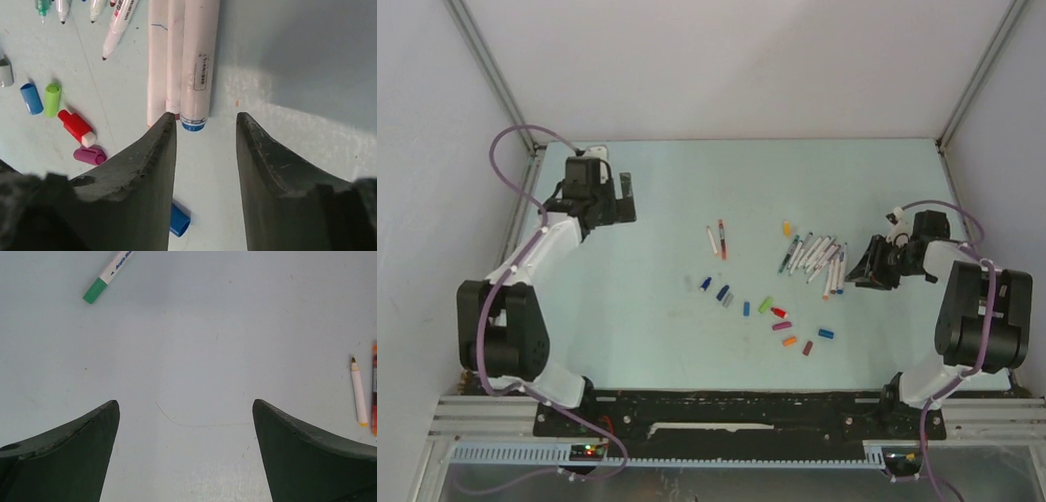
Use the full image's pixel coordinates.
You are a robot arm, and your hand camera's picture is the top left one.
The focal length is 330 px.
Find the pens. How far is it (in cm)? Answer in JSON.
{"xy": [205, 10], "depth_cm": 14.0}
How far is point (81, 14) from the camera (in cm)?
21.5
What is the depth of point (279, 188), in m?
0.07
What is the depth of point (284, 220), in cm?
6.0
